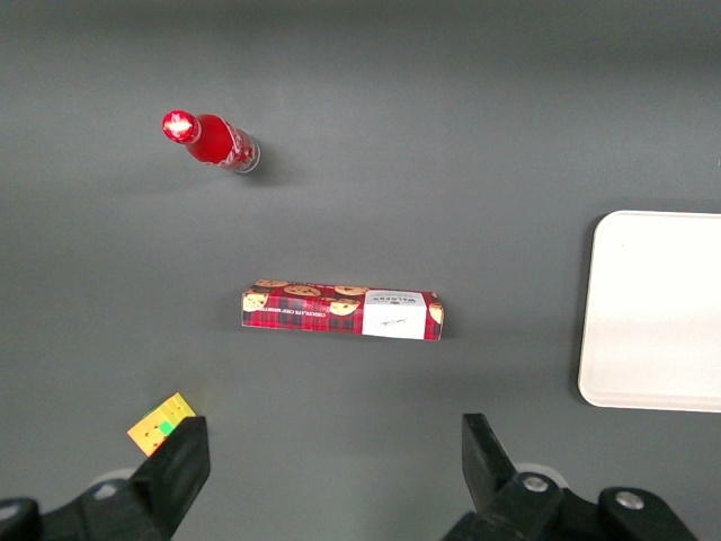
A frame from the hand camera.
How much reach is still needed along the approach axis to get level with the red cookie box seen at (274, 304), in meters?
0.339 m along the approach axis.
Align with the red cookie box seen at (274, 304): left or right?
Left, I think.
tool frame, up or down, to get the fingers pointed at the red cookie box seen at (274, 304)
Move the gripper down.
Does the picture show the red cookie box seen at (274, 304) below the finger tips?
No.
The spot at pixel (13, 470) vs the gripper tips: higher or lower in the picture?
The spot at pixel (13, 470) is lower in the picture.
